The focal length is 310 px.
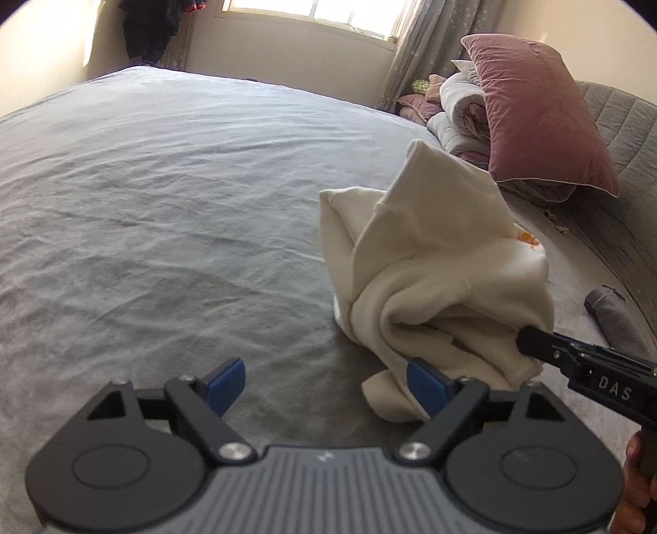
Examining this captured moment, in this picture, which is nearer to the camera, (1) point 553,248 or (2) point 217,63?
(1) point 553,248

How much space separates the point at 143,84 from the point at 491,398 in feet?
4.40

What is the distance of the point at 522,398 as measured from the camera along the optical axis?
0.08 m

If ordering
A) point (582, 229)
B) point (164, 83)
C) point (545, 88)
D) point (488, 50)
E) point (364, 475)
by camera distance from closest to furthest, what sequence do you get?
point (364, 475) → point (545, 88) → point (488, 50) → point (582, 229) → point (164, 83)

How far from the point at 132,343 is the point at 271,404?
0.336ft

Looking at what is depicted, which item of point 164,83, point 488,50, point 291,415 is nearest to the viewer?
point 291,415

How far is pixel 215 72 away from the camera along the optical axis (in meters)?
1.92

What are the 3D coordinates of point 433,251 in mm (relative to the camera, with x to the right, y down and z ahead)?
(75, -26, 203)

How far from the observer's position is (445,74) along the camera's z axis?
1.79 meters

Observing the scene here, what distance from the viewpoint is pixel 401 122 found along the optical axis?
1.19 m

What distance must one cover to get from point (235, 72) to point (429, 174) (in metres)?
2.54

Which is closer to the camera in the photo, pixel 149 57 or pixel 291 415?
pixel 291 415

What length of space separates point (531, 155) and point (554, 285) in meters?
0.41

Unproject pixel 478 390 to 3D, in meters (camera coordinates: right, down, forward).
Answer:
(0.051, 0.033, 0.089)

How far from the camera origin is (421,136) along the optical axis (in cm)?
104.5

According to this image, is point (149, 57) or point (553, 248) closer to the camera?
point (553, 248)

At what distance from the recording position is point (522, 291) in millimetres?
175

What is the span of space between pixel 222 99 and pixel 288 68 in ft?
5.45

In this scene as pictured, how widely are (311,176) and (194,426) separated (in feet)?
1.40

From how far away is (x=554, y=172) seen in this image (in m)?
0.60

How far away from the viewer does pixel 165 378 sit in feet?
0.55

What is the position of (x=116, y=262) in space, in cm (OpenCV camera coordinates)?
(-17.9, -2.3, 21.7)

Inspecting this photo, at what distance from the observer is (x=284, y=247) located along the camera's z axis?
0.29 metres
